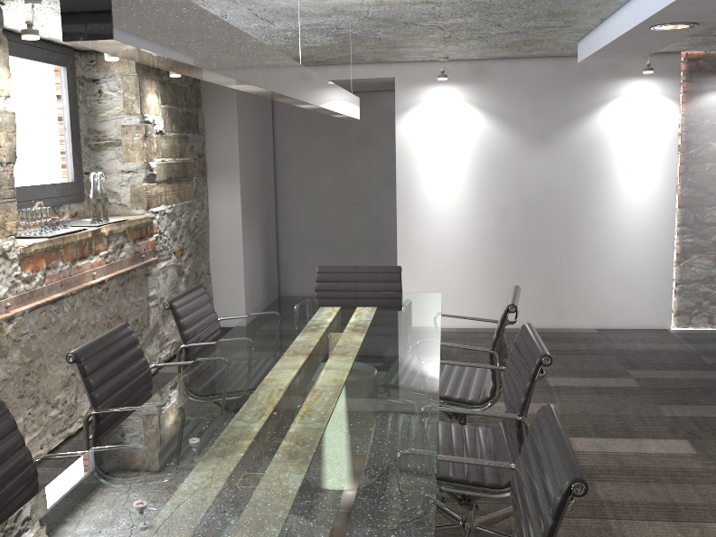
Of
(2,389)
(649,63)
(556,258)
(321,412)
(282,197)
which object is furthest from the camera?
(282,197)

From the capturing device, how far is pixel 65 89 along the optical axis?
4.97 meters

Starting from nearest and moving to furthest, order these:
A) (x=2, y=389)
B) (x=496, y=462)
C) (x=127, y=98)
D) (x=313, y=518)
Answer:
(x=313, y=518) → (x=496, y=462) → (x=2, y=389) → (x=127, y=98)

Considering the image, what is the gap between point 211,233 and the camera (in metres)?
6.71

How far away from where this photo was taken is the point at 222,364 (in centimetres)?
291

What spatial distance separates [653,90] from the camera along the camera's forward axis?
20.2ft

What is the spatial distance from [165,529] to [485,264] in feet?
16.7

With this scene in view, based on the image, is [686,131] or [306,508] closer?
[306,508]

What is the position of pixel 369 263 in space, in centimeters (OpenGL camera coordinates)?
(11, 5, -799)

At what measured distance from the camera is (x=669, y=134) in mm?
6202

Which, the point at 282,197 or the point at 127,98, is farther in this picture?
the point at 282,197

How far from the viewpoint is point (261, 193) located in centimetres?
740

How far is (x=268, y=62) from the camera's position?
2037 millimetres

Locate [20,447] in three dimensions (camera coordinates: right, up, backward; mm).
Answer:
(-900, -476, -2128)

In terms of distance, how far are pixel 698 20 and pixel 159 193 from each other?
354cm

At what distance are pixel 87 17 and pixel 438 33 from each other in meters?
3.98

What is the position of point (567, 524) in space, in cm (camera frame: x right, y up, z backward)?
(82, -100, -315)

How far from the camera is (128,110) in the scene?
17.1 feet

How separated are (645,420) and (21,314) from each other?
127 inches

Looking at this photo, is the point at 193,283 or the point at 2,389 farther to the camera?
the point at 193,283

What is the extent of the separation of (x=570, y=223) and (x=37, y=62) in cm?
404

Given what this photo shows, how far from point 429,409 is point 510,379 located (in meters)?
0.52

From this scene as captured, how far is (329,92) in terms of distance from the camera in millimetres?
3098
